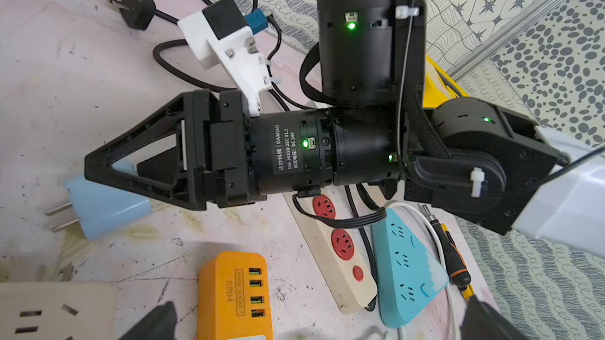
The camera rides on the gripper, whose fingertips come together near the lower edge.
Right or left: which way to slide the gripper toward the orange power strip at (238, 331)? Left
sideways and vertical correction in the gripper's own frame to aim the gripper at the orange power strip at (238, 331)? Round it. 0.06 m left / 0.13 m down
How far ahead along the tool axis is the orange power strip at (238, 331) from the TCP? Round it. Around 0.08 m
